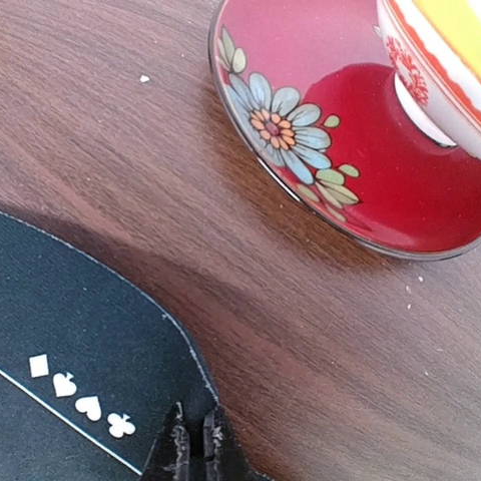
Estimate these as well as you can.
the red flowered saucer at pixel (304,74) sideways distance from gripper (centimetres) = 4.5 right
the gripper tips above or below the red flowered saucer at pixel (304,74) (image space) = below
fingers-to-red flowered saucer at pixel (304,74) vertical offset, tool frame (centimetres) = 9.9 up
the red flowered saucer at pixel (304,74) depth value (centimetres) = 12.7
